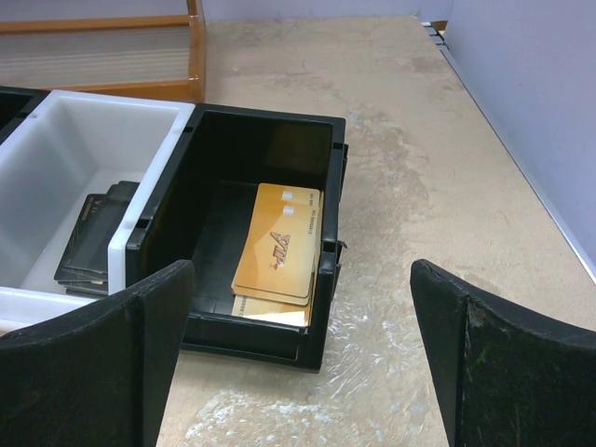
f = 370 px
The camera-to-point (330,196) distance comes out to 23.6 cm.
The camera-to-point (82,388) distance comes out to 7.5 cm.
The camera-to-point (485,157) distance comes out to 38.3 cm.
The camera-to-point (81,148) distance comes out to 31.9 cm.
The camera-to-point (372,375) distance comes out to 24.6 cm.
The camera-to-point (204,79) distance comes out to 43.4 cm.
